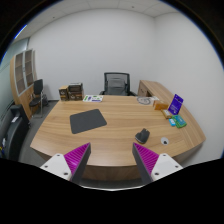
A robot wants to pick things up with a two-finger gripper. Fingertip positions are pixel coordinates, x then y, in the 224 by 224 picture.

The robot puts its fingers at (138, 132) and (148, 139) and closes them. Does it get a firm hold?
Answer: Yes

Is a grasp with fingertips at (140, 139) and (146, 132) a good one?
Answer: No

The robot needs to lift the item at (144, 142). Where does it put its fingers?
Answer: [[138, 131], [148, 139]]

